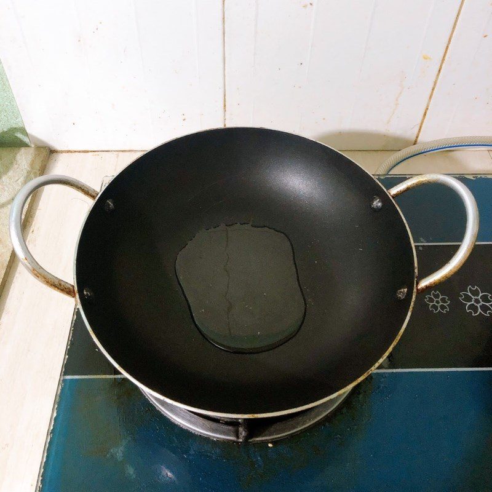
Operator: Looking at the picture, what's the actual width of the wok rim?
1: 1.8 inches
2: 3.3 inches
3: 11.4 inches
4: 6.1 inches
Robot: 3
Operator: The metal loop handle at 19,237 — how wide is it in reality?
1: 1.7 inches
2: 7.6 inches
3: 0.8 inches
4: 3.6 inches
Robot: 4
